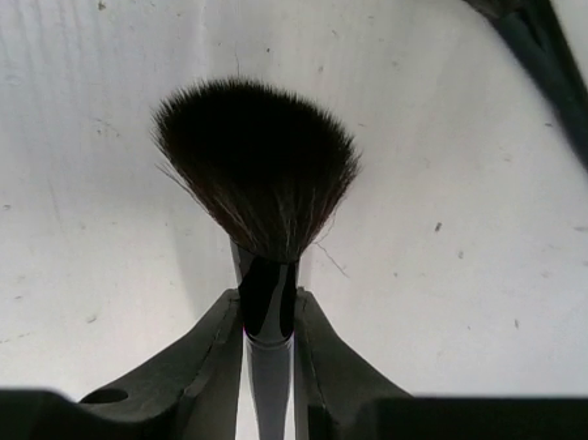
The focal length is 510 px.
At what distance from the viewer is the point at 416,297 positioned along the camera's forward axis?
0.732 feet

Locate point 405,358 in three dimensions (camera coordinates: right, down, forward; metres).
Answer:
(0.057, 0.070, 0.257)

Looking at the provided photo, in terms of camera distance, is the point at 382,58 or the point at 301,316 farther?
the point at 382,58

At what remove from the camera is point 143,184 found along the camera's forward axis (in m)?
0.16

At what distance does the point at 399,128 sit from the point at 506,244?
81mm

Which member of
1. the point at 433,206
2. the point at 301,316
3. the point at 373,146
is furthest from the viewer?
the point at 433,206

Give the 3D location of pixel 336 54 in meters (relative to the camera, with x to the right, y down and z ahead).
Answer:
(0.012, -0.045, 0.143)

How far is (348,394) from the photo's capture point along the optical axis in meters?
0.07

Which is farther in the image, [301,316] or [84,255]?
[84,255]

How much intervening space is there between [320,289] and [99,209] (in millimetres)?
92

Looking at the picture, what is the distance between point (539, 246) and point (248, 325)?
137 mm

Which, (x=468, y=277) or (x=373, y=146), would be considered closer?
(x=373, y=146)

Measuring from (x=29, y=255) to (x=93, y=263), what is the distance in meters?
0.02

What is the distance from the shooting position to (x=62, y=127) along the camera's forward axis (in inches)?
5.70

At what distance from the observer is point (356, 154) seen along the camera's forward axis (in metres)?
0.17

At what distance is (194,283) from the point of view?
19.7 cm

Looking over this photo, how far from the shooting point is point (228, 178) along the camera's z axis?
0.337 feet

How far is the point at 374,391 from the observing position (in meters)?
0.08

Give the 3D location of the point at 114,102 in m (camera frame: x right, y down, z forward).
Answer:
(-0.050, -0.032, 0.142)

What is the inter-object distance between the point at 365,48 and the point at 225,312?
0.266ft

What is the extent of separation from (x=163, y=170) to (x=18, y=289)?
7.7cm

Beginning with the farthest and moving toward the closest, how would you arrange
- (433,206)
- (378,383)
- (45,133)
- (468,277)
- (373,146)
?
(468,277)
(433,206)
(373,146)
(45,133)
(378,383)

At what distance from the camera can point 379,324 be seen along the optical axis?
0.766 feet
